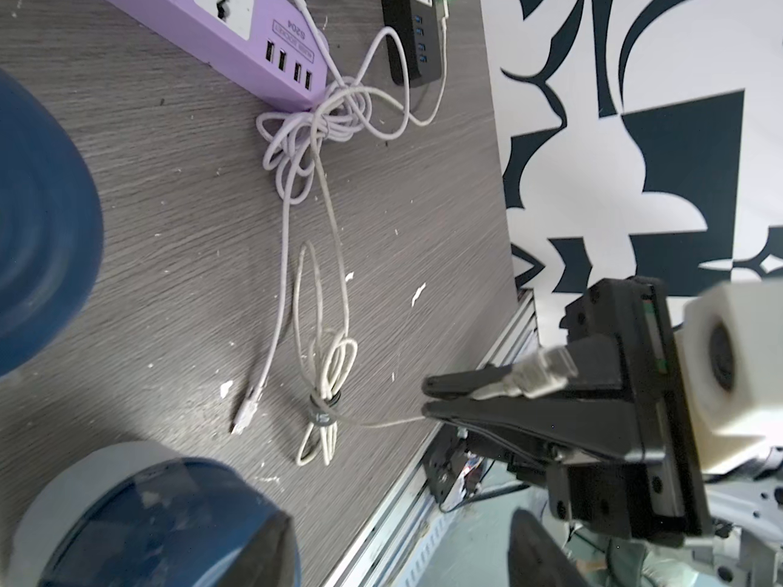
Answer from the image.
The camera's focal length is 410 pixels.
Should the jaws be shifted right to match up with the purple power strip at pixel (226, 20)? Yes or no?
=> no
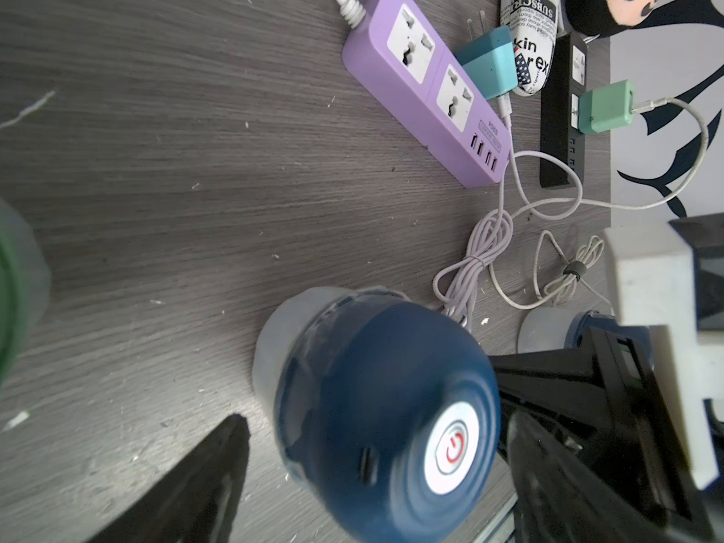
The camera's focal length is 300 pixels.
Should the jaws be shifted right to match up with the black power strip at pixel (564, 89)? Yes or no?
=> yes
